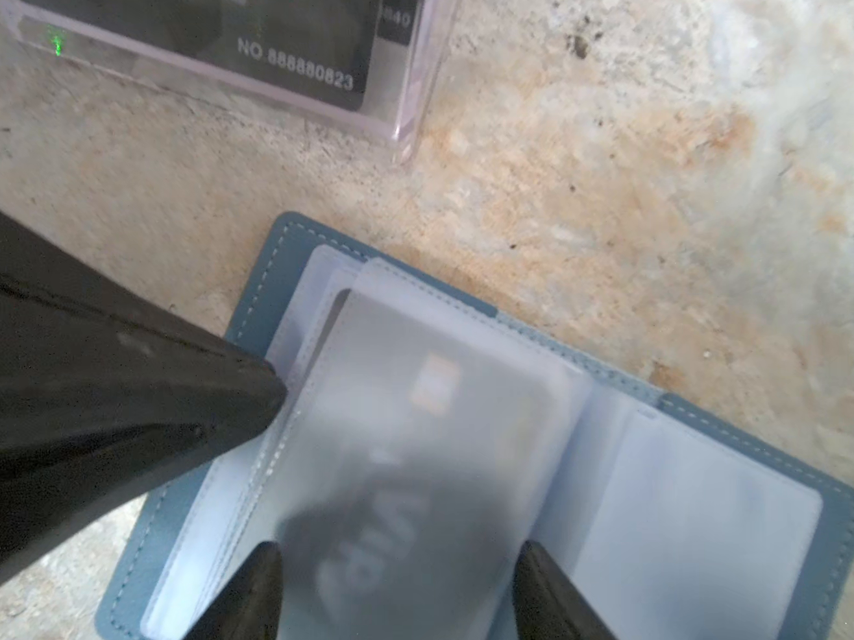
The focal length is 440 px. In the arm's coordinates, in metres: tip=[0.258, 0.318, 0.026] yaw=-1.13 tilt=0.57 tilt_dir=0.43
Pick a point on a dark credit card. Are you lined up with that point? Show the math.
Dark credit card: at (383, 506)
Where the gripper would land: (386, 564)
Offset right in the picture ≈ 0.000 m
Offset up in the picture ≈ 0.012 m
Picture right, in the arm's axes = (cos(yaw), sin(yaw)) = (cos(-1.13), sin(-1.13)) = (0.427, -0.904)
Picture up, in the arm's axes = (-sin(yaw), cos(yaw)) = (0.904, 0.427)
Move = offset right × picture right + offset up × picture up = 0.000 × (0.427, -0.904) + 0.012 × (0.904, 0.427) = (0.011, 0.005) m
Goal = tip + move = (0.258, 0.318) + (0.011, 0.005) = (0.269, 0.323) m
Distance to move = √(0.011² + 0.005²) = 0.012 m
Lined up (within 0.02 m)? 0.012 < 0.02, so yes
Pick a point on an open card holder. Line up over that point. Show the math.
Open card holder: at (842, 506)
Where the gripper would land: (386, 564)
Offset right in the picture ≈ 0.112 m
Offset up in the picture ≈ 0.009 m
Picture right, in the arm's axes = (cos(yaw), sin(yaw)) = (cos(-1.13), sin(-1.13)) = (0.427, -0.904)
Picture up, in the arm's axes = (-sin(yaw), cos(yaw)) = (0.904, 0.427)
Move = offset right × picture right + offset up × picture up = 0.112 × (0.427, -0.904) + 0.009 × (0.904, 0.427) = (0.056, -0.097) m
Goal = tip + move = (0.258, 0.318) + (0.056, -0.097) = (0.314, 0.221) m
Distance to move = √(0.056² + (-0.097)²) = 0.112 m
Already lined up (within 0.02 m)? 0.112 ≥ 0.02, so no
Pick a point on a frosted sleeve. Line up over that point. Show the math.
Frosted sleeve: at (376, 283)
Where the gripper would land: (386, 564)
Offset right in the picture ≈ -0.001 m
Offset up in the picture ≈ 0.058 m
Picture right, in the arm's axes = (cos(yaw), sin(yaw)) = (cos(-1.13), sin(-1.13)) = (0.427, -0.904)
Picture up, in the arm's axes = (-sin(yaw), cos(yaw)) = (0.904, 0.427)
Move = offset right × picture right + offset up × picture up = -0.001 × (0.427, -0.904) + 0.058 × (0.904, 0.427) = (0.052, 0.026) m
Goal = tip + move = (0.258, 0.318) + (0.052, 0.026) = (0.310, 0.344) m
Distance to move = √(0.052² + 0.026²) = 0.058 m
Already lined up (within 0.02 m)? 0.058 ≥ 0.02, so no
